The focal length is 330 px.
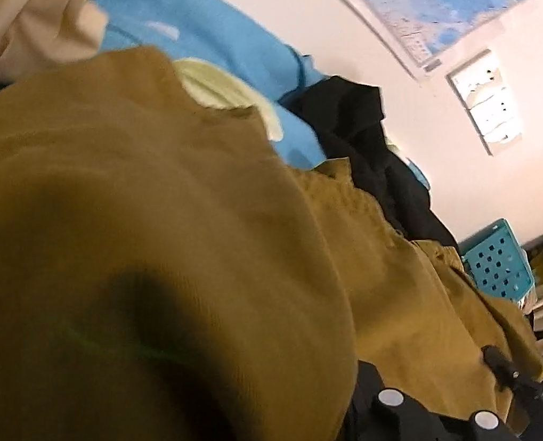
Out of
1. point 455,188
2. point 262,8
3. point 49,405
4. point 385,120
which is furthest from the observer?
point 455,188

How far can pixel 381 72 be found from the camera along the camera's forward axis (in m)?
0.391

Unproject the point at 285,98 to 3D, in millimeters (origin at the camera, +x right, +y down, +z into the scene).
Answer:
(17, -150, 383)

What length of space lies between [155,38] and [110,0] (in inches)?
2.96

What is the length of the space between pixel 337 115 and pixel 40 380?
1.258 feet

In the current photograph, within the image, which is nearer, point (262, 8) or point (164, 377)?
point (164, 377)

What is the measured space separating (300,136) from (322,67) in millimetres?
129

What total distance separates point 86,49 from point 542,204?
1.003 m

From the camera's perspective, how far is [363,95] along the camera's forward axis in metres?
0.384

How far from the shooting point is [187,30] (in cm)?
29.8

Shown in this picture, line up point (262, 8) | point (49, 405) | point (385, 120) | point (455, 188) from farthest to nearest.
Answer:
point (455, 188)
point (385, 120)
point (262, 8)
point (49, 405)

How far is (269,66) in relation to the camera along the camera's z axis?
355 millimetres

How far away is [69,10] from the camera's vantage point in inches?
3.81

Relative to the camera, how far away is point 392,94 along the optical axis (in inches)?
16.61

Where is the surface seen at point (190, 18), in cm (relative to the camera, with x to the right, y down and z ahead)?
(-8.5, -21.7, 29.3)

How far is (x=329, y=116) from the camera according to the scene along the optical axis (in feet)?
1.215

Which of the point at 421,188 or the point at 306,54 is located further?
the point at 421,188

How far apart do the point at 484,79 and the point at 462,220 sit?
420 mm

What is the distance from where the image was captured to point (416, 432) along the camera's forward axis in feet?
0.186

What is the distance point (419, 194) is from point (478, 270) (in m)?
0.489

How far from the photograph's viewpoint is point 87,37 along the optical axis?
11.7 cm

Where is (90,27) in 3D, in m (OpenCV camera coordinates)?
(-0.082, -0.091, 0.114)

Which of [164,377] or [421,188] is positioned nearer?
[164,377]
